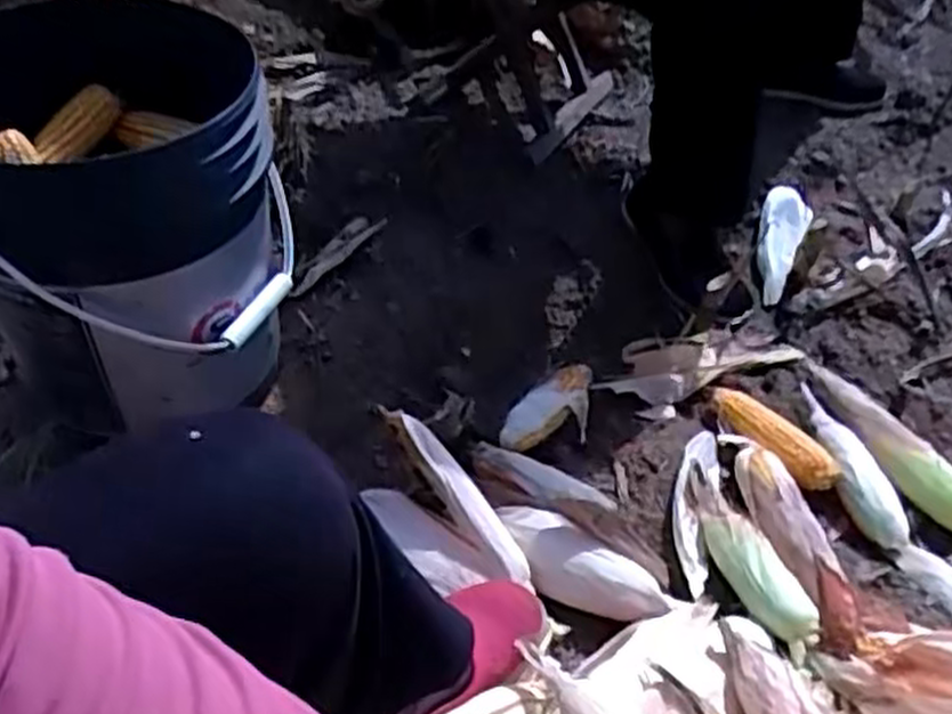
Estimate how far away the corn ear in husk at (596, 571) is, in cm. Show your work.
Edge pixels: (496, 509), (662, 613)
True size: about 18.8 cm
Size in the image = sqrt((662 - 496)^2 + (613 - 509)^2) = 196 px
Focal length: about 920 px
Depth = focal length * true size / size in the image = 920 * 18.8 / 196 = 88.2 cm
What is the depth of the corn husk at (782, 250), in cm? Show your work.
Edge pixels: (802, 198), (761, 302)
True size: about 16.1 cm
Size in the image = sqrt((802 - 761)^2 + (302 - 198)^2) = 112 px
Depth = focal length * true size / size in the image = 920 * 16.1 / 112 = 132.3 cm
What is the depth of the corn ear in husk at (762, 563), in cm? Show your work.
Edge pixels: (688, 475), (812, 646)
True size: about 20.9 cm
Size in the image = sqrt((812 - 688)^2 + (646 - 475)^2) = 211 px
Depth = focal length * true size / size in the image = 920 * 20.9 / 211 = 91.1 cm
